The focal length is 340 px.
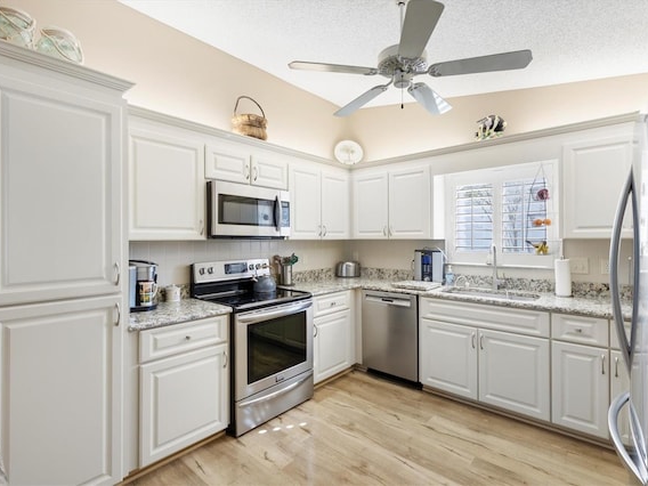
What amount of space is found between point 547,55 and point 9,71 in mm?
3066

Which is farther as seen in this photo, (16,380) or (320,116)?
(320,116)

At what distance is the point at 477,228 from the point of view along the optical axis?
10.7 ft

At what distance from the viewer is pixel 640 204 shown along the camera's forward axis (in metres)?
0.99

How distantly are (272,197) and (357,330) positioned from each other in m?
1.53

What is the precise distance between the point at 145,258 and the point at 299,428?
162 centimetres

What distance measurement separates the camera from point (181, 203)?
2392 mm

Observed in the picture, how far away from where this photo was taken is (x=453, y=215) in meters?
3.40

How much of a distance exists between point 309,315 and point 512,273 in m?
1.83

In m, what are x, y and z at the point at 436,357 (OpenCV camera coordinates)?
(0.94, 0.95, 2.83)

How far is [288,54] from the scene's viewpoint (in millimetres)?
2832

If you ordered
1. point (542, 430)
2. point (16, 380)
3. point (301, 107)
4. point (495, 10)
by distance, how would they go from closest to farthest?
point (16, 380), point (495, 10), point (542, 430), point (301, 107)

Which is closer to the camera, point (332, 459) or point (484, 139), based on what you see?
point (332, 459)

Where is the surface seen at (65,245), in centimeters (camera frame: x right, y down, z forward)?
(-119, 1, 161)

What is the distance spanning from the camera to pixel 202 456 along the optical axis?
2111mm

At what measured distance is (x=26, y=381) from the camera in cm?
153

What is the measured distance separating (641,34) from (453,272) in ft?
6.99

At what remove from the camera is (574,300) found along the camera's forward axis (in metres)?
2.45

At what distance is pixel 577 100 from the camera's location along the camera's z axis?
2689 mm

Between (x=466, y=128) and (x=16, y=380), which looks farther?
(x=466, y=128)

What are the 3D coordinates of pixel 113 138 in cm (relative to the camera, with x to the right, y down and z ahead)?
(-106, -53, 176)

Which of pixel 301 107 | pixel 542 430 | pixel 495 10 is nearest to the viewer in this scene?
pixel 495 10

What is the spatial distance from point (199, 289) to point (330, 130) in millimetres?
2378
